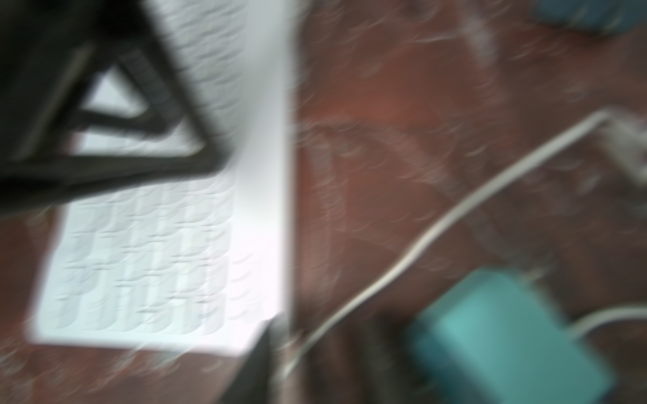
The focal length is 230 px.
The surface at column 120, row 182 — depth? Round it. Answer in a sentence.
In this image, the depth of the surface at column 120, row 182 is roughly 8 centimetres.
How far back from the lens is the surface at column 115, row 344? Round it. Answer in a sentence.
In this image, the depth of the surface at column 115, row 344 is roughly 12 centimetres.
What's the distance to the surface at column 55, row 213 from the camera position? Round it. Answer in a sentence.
In this image, the depth of the surface at column 55, row 213 is roughly 15 centimetres.
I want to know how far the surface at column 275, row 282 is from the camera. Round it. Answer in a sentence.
The z-distance from the camera to the surface at column 275, row 282 is 11 centimetres.
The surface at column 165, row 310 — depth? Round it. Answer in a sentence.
The depth of the surface at column 165, row 310 is 12 centimetres.
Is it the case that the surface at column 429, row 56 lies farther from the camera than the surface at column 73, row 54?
Yes.
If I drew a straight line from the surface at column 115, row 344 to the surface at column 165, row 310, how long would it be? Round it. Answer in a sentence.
The straight-line distance between the surface at column 115, row 344 and the surface at column 165, row 310 is 4 centimetres.
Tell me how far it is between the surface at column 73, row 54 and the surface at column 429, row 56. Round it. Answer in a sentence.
The distance separating the surface at column 73, row 54 and the surface at column 429, row 56 is roughly 15 centimetres.
